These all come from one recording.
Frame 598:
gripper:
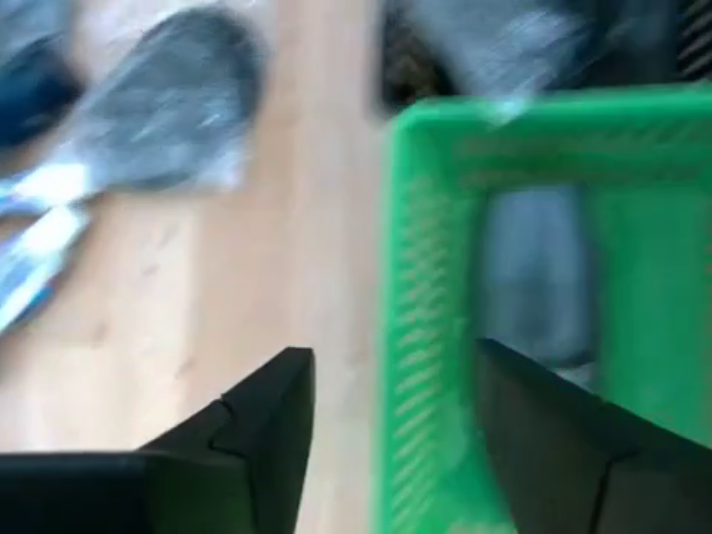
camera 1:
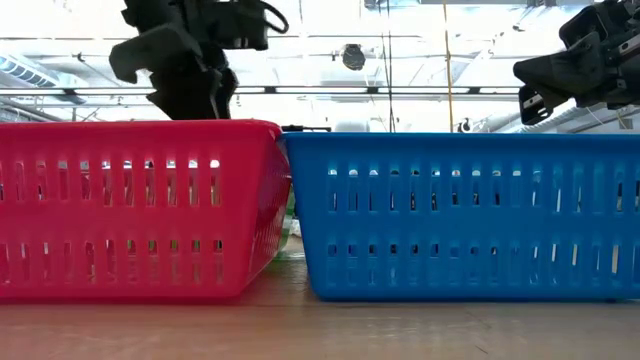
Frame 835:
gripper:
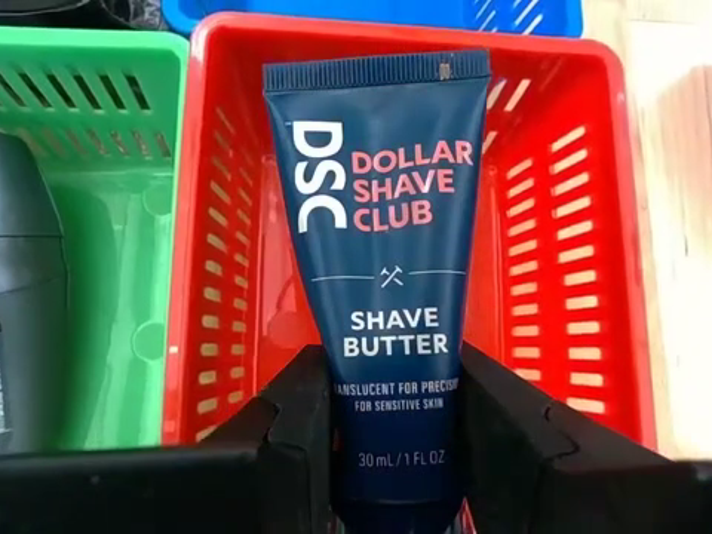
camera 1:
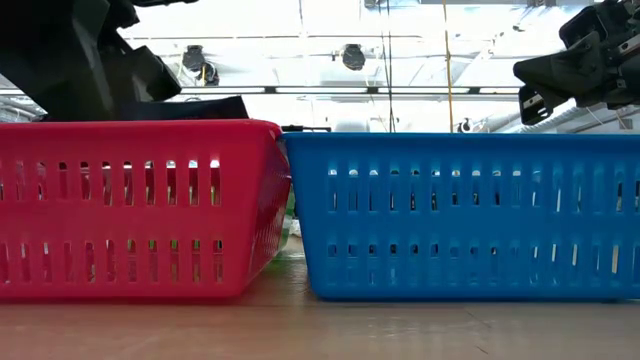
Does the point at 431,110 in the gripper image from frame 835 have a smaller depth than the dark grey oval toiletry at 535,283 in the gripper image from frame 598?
yep
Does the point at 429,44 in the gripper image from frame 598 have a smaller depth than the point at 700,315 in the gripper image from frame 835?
yep
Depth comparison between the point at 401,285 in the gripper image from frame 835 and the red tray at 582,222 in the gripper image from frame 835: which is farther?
the red tray at 582,222 in the gripper image from frame 835
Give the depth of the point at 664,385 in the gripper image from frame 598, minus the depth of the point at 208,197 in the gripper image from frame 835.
4.8 cm
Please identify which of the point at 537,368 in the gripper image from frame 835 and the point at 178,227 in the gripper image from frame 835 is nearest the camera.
the point at 178,227 in the gripper image from frame 835
